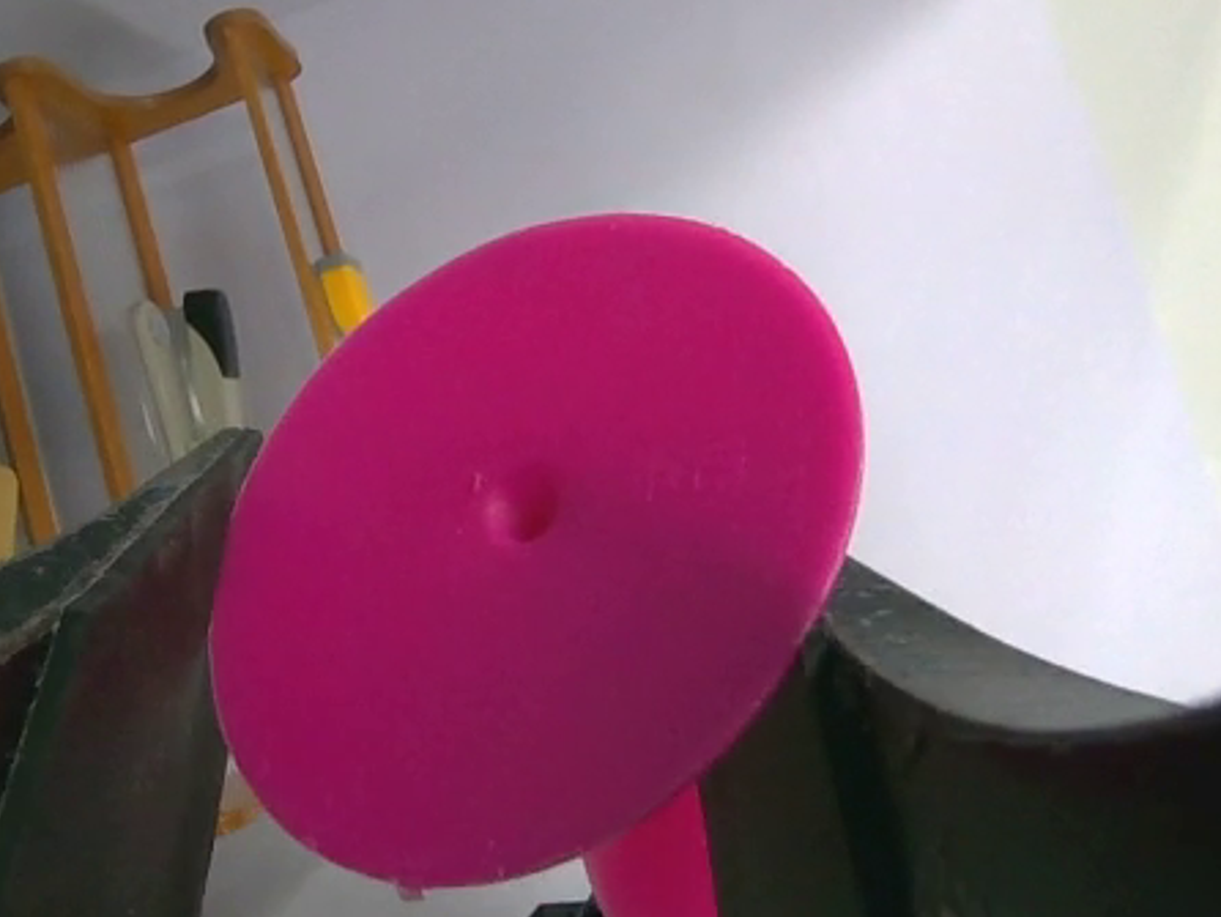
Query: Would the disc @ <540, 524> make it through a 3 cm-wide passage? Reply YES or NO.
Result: NO
